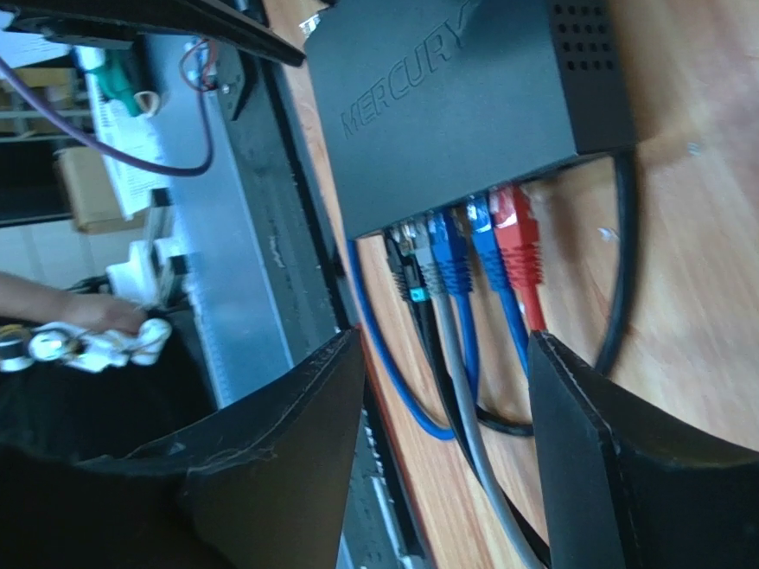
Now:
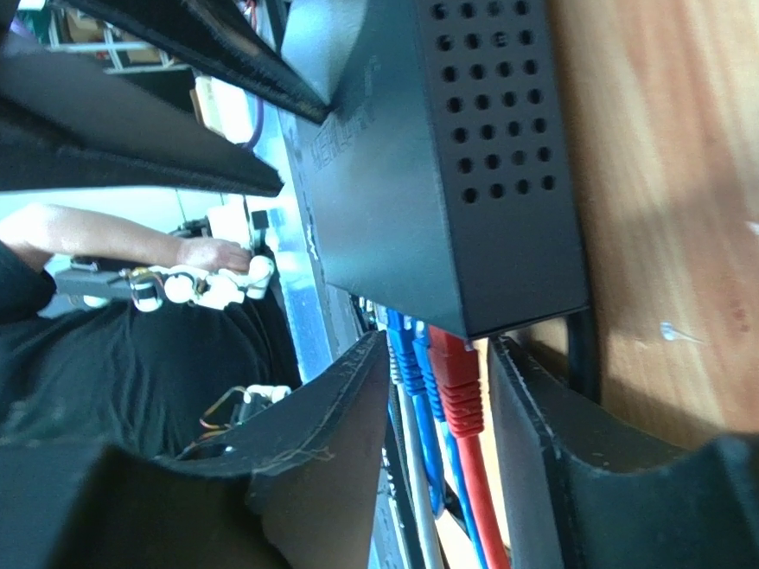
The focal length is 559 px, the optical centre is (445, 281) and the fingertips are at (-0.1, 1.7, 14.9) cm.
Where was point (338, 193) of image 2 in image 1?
[388, 143]
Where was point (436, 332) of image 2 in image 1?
[507, 199]
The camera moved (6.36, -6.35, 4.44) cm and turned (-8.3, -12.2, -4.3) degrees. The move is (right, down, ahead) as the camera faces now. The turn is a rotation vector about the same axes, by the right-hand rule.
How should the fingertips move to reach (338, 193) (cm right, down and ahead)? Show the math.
In image 1: (388, 143)
Lens distortion: small
Corrected for the turn = (388, 143) rotated by (8.3, 12.2, 4.3) degrees = (522, 53)
Shift in x = 522 − 338 = 184 px
Pixels from centre = 522 − 445 = 77 px
Depth = (focal length × move right − pixels from centre × move ahead) ÷ shift = (559 × 6.36 − 77 × 4.44) ÷ 184 = (3555.24 − 341.88) ÷ 184 = 3213.36 ÷ 184 = 17.5 cm
Right of the camera = (x − centre x) × depth ÷ focal length = (338 − 445) × 17.5 ÷ 559 = -3.3 cm
Down from the camera = (y − centre y) × depth ÷ focal length = (193 − 281) × 17.5 ÷ 559 = -2.8 cm
Offset = (right, down, depth) − fingertips = (-3.3, -2.8, 17.5) − (-0.1, 1.7, 14.9) = (-3.2, -4.5, 2.6) cm
Would the fingertips close on that exact spot? no
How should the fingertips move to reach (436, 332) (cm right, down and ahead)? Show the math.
In image 1: (507, 199)
Lens distortion: small
Corrected for the turn = (507, 199) rotated by (8.3, 12.2, 4.3) degrees = (647, 117)
Shift in y = 117 − 332 = -215 px
Pixels from centre = 117 − 281 = -164 px
Depth = (focal length × move down − pixels from centre × move ahead) ÷ shift = (559 × (-6.35) − (-164) × 4.44) ÷ (-215) = (-3549.65 − (-728.16)) ÷ (-215) = -2821.49 ÷ (-215) = 13.1 cm
Right of the camera = (x − centre x) × depth ÷ focal length = (436 − 445) × 13.1 ÷ 559 = -0.2 cm
Down from the camera = (y − centre y) × depth ÷ focal length = (332 − 281) × 13.1 ÷ 559 = 1.2 cm
Offset = (right, down, depth) − fingertips = (-0.2, 1.2, 13.1) − (-0.1, 1.7, 14.9) = (-0.1, -0.5, -1.8) cm
Would the fingertips close on that exact spot? maybe
